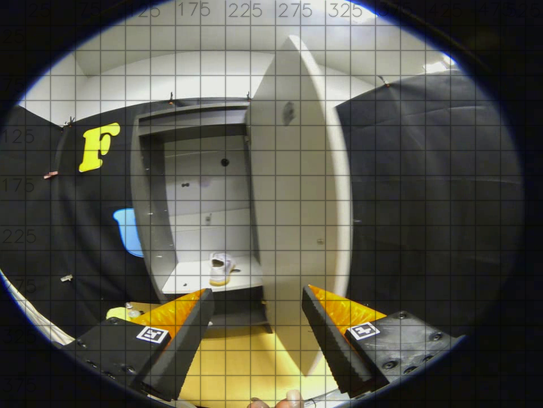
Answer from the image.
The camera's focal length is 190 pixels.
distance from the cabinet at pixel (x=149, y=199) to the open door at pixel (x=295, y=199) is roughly 481 mm
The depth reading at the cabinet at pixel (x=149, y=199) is 503 mm.
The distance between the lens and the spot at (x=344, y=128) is 899 mm.
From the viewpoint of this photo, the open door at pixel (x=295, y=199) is 278 mm away.
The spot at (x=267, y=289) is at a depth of 490 mm.
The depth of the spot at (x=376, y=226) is 773 mm.
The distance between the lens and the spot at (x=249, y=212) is 788 mm.
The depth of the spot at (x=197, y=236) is 736 mm.
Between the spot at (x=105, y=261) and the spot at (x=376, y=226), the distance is 1376 mm.
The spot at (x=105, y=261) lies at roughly 614 mm from the camera.
